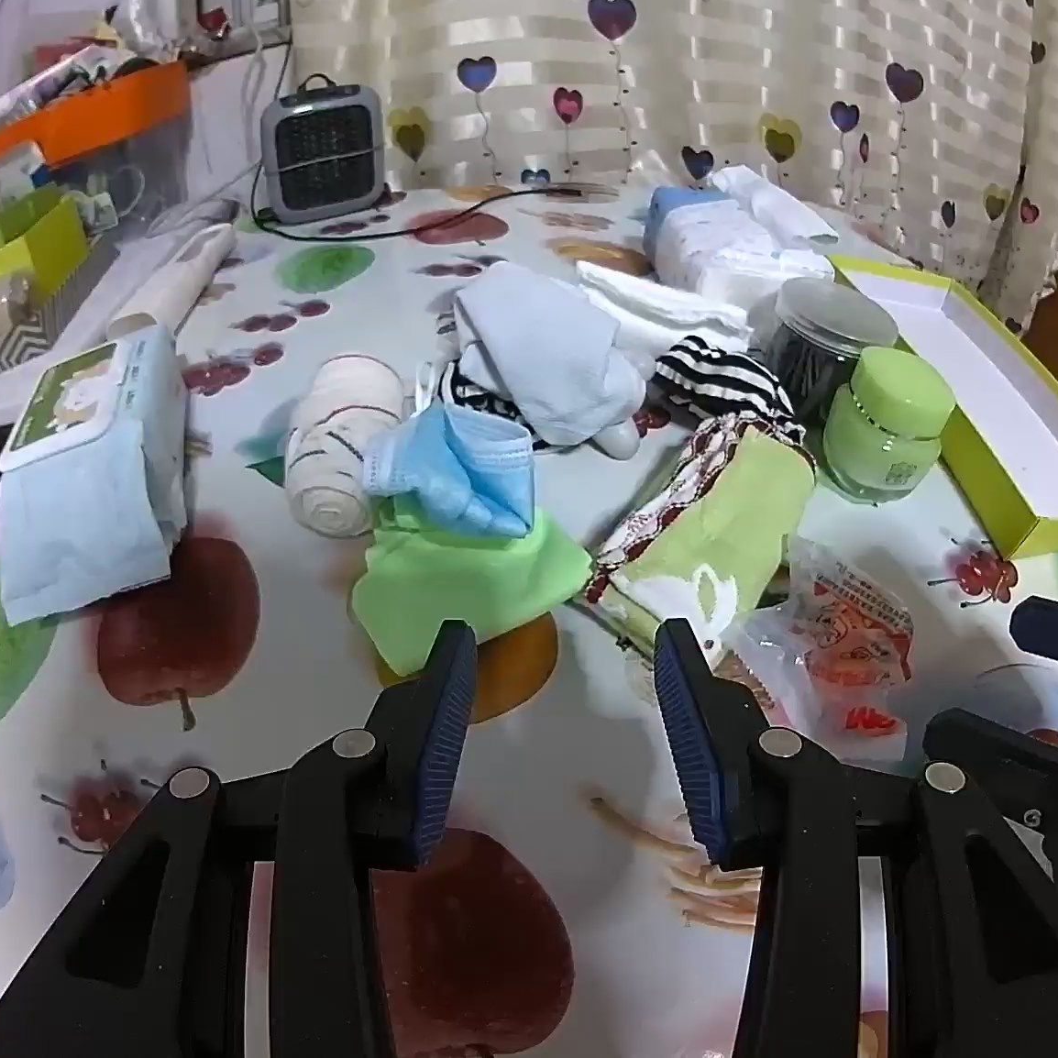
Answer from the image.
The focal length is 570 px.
Suppose a sheet of paper hides the photo's left half. Would most of the tissue pack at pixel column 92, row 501 be hidden? Answer: yes
Moving sideways at a steady speed, the tissue pack would exit the picture quickest by heading which way, right or left? Answer: left
